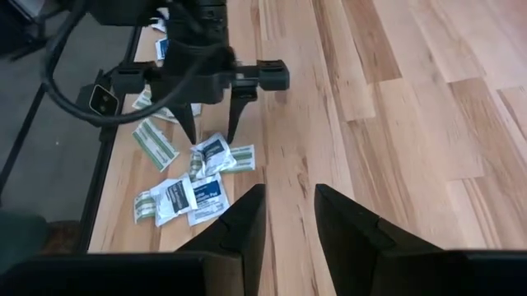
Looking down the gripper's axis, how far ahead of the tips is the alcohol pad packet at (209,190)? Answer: roughly 7.0 inches
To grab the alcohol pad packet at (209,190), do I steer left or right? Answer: left
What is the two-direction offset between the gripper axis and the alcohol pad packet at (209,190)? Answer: 3.1 inches left, then 3.9 inches down
